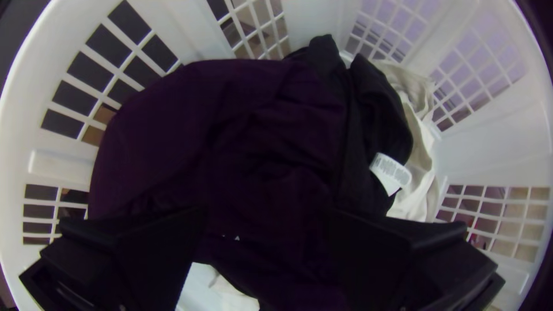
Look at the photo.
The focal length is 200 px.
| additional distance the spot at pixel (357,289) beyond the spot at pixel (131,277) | 0.9 inches |
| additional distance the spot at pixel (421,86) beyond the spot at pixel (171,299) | 4.4 inches |
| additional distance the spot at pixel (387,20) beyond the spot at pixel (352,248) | 3.2 inches |
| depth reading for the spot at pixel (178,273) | 2.8 inches |
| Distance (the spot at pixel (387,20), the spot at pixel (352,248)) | 9.6 inches |
